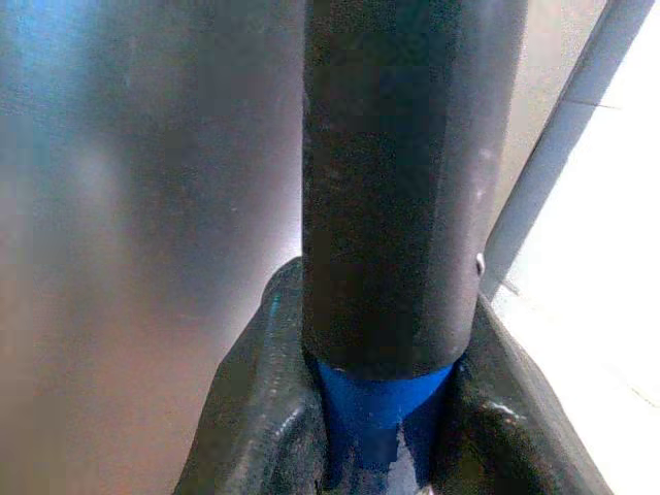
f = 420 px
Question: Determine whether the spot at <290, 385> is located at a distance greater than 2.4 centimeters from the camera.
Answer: Yes

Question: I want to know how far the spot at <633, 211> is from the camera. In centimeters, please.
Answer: 43.1 centimeters

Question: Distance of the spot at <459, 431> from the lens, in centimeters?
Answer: 6.2 centimeters

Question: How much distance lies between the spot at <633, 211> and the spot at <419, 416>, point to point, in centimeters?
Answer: 47.9 centimeters

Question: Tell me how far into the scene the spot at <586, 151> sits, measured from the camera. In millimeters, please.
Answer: 485 millimeters

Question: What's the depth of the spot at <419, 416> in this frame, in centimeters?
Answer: 6.3 centimeters

